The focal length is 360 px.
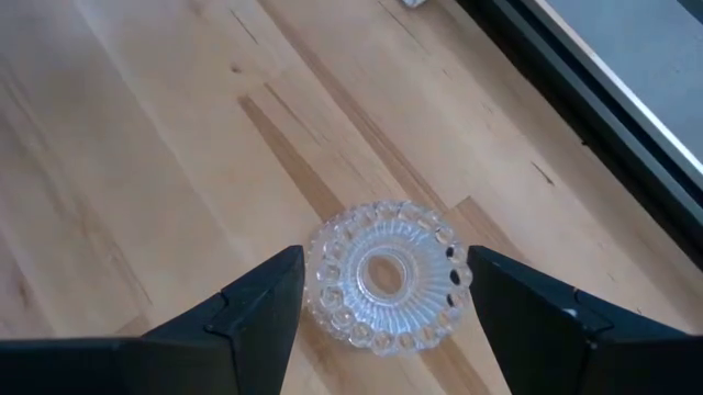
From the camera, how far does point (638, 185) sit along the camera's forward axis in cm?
18.2

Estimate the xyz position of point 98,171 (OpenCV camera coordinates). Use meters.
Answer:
(-0.134, -0.014, 0.182)

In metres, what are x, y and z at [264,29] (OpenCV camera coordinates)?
(-0.054, -0.096, 0.200)

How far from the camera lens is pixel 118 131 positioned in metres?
0.19

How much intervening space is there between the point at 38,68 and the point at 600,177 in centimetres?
30.8

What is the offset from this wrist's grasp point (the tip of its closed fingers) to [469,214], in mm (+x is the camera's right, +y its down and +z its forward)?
(46, -10, 72)

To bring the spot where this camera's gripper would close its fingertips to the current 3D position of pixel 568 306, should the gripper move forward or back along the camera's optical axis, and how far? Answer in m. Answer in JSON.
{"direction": "back", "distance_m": 0.043}

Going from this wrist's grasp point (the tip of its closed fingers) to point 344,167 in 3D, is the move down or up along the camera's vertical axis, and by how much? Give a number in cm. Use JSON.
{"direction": "up", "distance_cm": 3.4}

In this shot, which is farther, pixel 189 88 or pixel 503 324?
pixel 189 88

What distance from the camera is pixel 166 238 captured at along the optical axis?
0.576 ft

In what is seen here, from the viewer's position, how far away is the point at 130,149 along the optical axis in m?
0.18

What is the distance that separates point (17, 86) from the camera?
191 mm

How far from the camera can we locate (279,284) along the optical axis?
0.08m

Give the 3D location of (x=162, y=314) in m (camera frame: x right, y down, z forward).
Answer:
(-0.094, 0.055, 0.168)

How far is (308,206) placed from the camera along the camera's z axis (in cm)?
18.0

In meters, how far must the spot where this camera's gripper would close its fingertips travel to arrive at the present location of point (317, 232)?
0.07

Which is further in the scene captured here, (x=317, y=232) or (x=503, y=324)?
(x=317, y=232)

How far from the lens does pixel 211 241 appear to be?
0.577ft

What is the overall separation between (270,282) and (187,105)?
0.15 metres

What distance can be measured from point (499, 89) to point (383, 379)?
16.1cm

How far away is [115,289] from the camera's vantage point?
0.558 feet

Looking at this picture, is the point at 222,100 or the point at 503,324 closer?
the point at 503,324

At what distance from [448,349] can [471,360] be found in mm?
12

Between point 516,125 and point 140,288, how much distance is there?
0.685 feet

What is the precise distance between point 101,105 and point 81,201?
52mm
